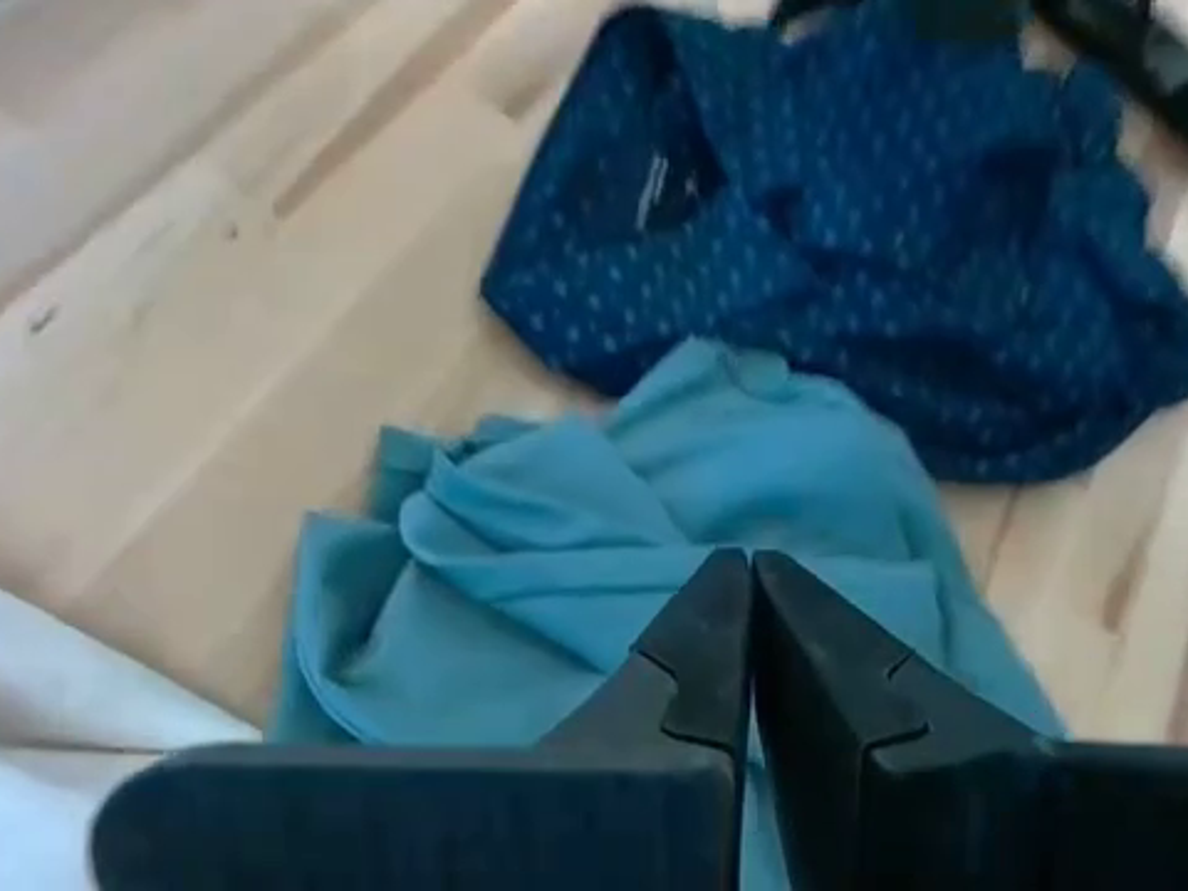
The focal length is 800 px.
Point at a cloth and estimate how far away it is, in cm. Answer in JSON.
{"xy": [476, 595], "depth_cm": 27.5}
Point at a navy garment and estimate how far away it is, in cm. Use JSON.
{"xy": [852, 201], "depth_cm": 39.7}
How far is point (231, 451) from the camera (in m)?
0.30
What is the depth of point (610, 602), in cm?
27.8
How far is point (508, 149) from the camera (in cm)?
37.5
